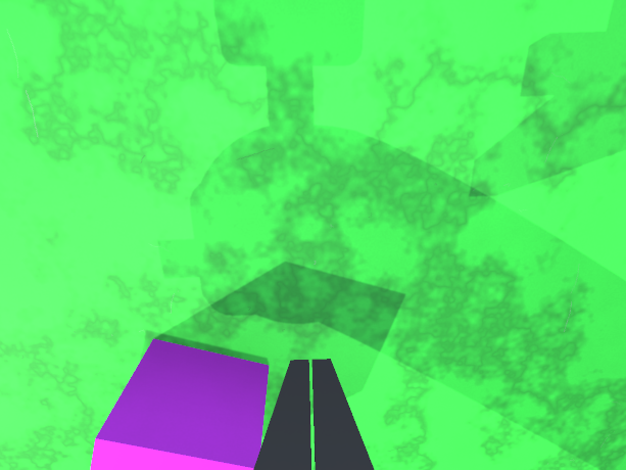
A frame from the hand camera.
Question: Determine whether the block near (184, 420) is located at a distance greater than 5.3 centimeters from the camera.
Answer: Yes.

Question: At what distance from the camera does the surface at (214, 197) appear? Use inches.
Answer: ~5.6 inches.

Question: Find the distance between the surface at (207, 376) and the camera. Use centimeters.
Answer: ~15.1 centimeters.

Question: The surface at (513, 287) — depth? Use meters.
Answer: ~0.160 meters.

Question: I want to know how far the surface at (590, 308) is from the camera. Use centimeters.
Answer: ~16.5 centimeters.

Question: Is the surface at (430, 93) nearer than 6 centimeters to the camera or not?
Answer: No.

